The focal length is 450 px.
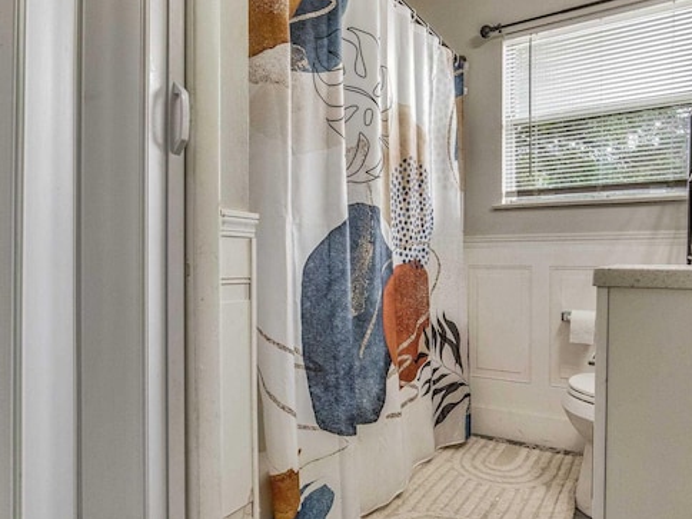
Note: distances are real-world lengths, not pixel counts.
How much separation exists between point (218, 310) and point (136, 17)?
0.41m

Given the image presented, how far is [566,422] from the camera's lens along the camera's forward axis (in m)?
1.95

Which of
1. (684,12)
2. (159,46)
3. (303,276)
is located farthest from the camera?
(684,12)

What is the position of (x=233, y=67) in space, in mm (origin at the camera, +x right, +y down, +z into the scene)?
(-195, -336, 817)

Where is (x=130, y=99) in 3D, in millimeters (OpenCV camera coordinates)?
(-275, -206, 607)

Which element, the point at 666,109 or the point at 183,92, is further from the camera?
the point at 666,109

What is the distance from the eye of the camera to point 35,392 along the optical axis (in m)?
0.54

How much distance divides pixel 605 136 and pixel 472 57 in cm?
75

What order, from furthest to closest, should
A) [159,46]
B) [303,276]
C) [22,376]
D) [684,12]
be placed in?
[684,12] → [303,276] → [159,46] → [22,376]

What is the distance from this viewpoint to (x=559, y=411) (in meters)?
1.98

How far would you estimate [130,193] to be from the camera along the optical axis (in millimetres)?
605

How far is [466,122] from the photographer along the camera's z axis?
2.26m

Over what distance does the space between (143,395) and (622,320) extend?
0.75m

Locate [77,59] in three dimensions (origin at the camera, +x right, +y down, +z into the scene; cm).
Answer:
(-33, -25, 59)

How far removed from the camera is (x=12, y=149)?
0.53 m

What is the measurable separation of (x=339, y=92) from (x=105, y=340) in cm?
94

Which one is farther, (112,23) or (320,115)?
(320,115)

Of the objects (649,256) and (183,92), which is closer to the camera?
(183,92)

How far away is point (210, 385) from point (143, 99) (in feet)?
1.32

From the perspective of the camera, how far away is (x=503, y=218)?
2145mm

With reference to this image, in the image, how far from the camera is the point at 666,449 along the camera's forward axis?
0.69 metres

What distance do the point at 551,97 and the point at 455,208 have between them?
27.5 inches

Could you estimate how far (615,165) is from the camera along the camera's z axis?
6.34 feet
